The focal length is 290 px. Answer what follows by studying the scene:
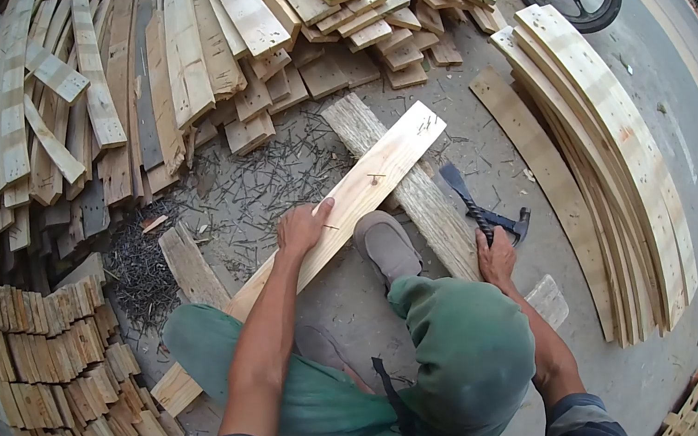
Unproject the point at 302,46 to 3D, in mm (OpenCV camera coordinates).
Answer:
(-122, -444, 636)

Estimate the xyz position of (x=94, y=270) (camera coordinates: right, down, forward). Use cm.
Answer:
(-71.9, 16.6, 55.2)

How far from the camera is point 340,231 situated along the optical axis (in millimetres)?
561

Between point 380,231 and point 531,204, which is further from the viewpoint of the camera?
point 531,204

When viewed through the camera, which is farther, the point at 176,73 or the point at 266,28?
the point at 176,73

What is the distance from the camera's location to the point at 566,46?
1.476ft

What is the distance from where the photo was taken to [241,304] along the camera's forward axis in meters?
0.54

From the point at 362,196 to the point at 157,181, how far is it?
22.16 inches

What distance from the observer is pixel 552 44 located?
450mm

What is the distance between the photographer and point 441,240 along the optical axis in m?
0.58

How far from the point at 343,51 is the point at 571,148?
26.94 inches

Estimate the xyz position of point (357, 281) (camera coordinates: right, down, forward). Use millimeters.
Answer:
(21, 152, 666)

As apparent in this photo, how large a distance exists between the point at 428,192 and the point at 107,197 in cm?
81.5

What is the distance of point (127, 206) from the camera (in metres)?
0.62

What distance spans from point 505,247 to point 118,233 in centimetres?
103.5

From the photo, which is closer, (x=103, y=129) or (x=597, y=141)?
(x=597, y=141)

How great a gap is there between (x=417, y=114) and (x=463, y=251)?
1.032ft

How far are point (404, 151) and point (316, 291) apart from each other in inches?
14.85

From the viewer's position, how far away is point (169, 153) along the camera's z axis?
2.053 ft

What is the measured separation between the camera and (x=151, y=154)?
2.126 feet

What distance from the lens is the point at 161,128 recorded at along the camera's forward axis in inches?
25.21
